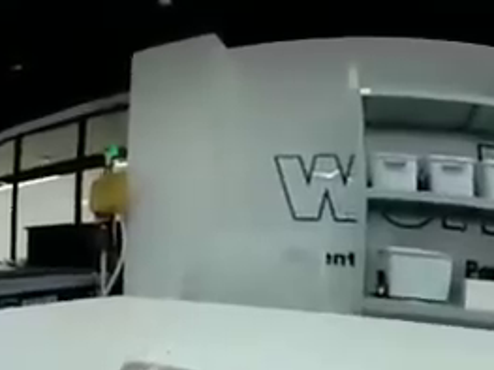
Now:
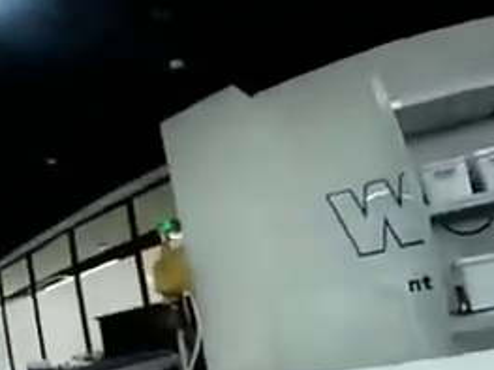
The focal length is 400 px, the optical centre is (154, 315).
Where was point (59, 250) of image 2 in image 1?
[3, 156]
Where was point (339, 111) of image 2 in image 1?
[309, 83]
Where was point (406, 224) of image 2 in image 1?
[345, 201]
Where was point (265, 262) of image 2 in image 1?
[201, 203]
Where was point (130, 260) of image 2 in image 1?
[70, 177]
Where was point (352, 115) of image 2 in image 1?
[321, 90]
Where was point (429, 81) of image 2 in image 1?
[407, 82]
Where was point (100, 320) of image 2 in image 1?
[29, 230]
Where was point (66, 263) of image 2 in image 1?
[7, 171]
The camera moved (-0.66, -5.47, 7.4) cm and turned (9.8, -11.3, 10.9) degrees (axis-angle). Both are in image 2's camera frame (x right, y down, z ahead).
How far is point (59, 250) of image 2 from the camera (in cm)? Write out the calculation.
In image 1: (3, 156)
Lens distortion: too large to triangulate
Estimated depth ≈ 489.2 cm
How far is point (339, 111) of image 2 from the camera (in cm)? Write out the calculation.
In image 1: (309, 83)
Lens distortion: too large to triangulate
Estimated depth ≈ 224.5 cm
